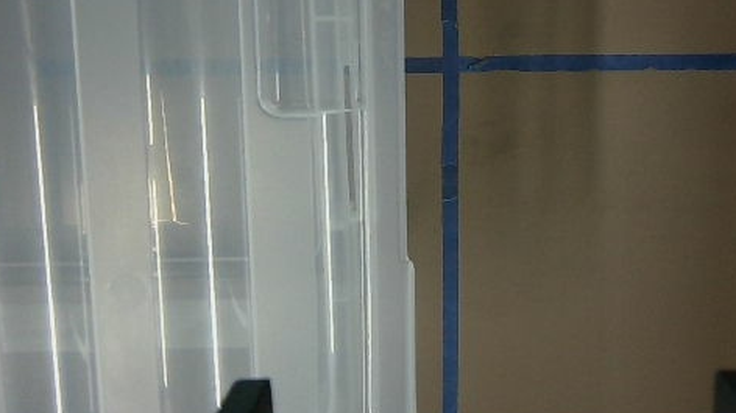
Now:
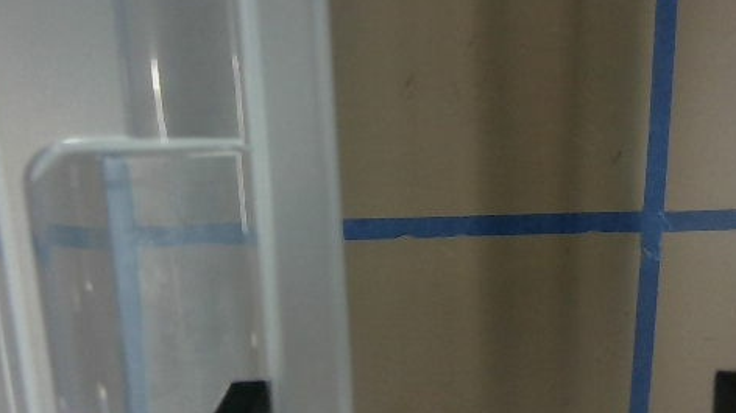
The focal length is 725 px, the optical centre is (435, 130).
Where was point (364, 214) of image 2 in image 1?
[621, 51]
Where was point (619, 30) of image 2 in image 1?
out of view
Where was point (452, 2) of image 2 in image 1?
out of view
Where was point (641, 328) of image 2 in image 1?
out of view
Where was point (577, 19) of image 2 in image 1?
out of view
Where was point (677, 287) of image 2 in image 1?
out of view
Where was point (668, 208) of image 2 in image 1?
out of view
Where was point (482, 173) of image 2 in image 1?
[708, 21]
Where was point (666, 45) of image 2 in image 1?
out of view
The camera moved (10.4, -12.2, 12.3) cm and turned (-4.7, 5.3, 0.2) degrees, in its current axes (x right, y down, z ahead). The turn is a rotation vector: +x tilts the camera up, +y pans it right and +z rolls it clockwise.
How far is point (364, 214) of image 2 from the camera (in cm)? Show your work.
In image 1: (621, 51)
Lens distortion: small
Without the rotation = (621, 51) rotated by (4.7, -5.3, -0.2) degrees = (552, -8)
Parallax in y = -8 - 214 = -222 px
Pixels from centre = -8 - 130 = -138 px
Depth = (focal length * move down - pixels from centre * move ahead) / parallax = (725 * (-12.2) - (-138) * 12.3) / (-222) = (-8845 - (-1697.4)) / (-222) = -7147.6 / (-222) = 32.2 cm
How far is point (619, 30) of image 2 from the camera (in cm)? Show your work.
In image 1: out of view, so can't triangulate
Depth ~ 31.7 cm
